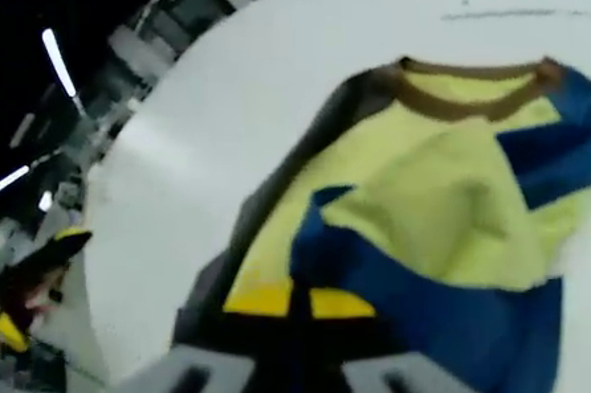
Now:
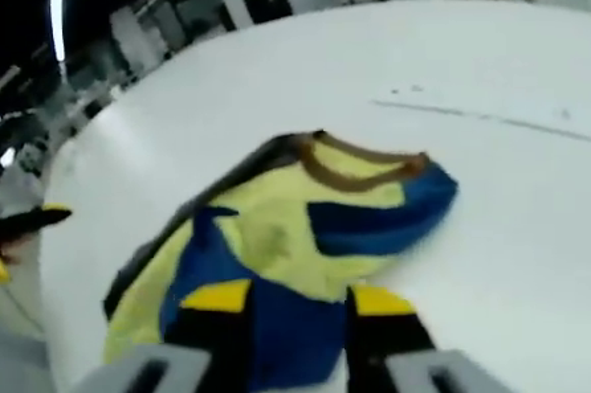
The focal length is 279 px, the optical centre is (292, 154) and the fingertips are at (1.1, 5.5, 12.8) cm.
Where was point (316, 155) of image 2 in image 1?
[417, 86]
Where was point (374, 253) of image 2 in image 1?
[576, 187]
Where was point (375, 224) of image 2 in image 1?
[559, 147]
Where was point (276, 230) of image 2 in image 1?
[467, 189]
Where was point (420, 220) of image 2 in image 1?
out of view
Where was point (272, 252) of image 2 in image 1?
[466, 231]
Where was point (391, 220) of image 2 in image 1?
[570, 140]
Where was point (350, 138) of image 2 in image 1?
[443, 60]
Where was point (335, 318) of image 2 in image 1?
[550, 305]
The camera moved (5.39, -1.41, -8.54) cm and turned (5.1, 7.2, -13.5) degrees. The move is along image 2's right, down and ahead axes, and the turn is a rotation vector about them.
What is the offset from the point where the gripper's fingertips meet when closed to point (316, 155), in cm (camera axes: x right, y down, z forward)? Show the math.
Same point in image 1: (417, 86)
Lens distortion: too large to triangulate
Depth ≈ 30.1 cm
Right of the camera = (x - centre x) · depth / focal length = (316 - 292) · 30.1 / 279 = 2.6 cm
Down from the camera = (y - centre y) · depth / focal length = (155 - 154) · 30.1 / 279 = 0.1 cm
Offset = (right, down, depth) - fingertips = (2.6, 0.1, 30.1) - (1.1, 5.5, 12.8) = (1.5, -5.4, 17.3) cm
Would the fingertips close on that exact spot? no
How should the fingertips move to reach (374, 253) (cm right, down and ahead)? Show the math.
Same point in image 1: (576, 187)
Lens distortion: too large to triangulate
Depth ≈ 17.4 cm
Right of the camera ≈ 5.5 cm
Down from the camera ≈ 6.6 cm
Offset = (right, down, depth) - fingertips = (5.5, 6.6, 17.4) - (1.1, 5.5, 12.8) = (4.4, 1.1, 4.6) cm
Would the fingertips close on that exact spot? no
